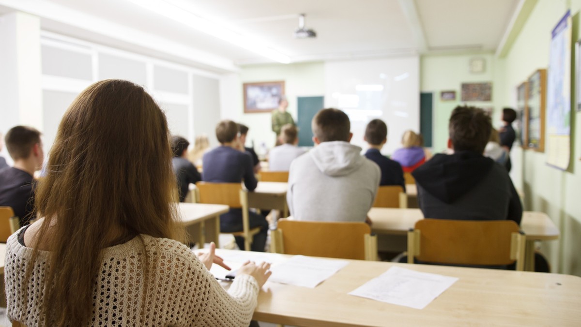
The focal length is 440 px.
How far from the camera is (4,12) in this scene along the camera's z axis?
5219mm

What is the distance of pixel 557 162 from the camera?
3451 mm

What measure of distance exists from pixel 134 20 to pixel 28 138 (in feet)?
12.7

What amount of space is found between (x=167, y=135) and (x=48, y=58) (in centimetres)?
593

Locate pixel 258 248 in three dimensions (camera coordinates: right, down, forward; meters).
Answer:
(-0.29, 0.77, 3.96)

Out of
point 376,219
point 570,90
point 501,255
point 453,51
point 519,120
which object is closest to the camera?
point 501,255

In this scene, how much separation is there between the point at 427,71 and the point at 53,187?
8.74 m

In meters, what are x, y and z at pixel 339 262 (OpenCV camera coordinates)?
(0.18, 0.37, 1.62)

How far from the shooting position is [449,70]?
866cm

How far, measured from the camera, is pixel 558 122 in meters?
3.39

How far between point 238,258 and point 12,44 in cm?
507

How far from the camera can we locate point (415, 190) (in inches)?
150

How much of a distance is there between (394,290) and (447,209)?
1001 mm

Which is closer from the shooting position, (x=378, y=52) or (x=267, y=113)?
(x=378, y=52)

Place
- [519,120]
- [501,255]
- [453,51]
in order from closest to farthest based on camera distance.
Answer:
[501,255] → [519,120] → [453,51]

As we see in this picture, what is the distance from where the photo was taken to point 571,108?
120 inches

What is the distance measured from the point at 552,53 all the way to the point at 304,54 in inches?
223

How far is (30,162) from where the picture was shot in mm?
2779

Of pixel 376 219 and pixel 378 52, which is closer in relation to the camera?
pixel 376 219

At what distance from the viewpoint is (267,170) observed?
6.23 m

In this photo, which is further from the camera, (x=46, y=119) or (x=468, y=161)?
(x=46, y=119)

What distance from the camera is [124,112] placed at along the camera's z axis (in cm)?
92

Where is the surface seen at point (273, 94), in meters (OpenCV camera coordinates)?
(-0.39, -1.58, 10.00)
